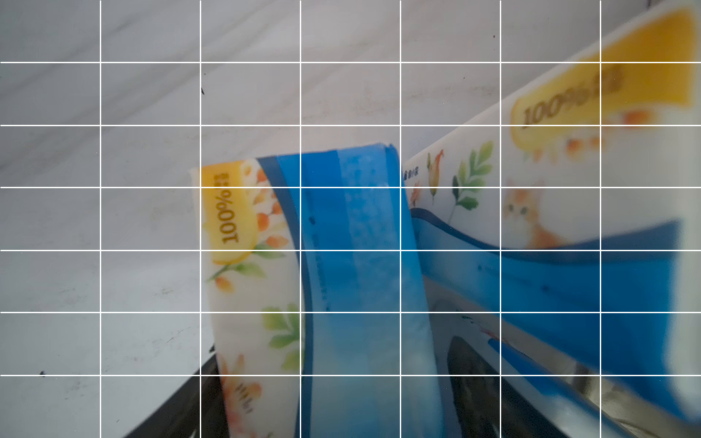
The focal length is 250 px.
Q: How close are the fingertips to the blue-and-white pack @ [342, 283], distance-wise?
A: Measured at the fingertips, my distance to the blue-and-white pack @ [342, 283] is 3.9cm.
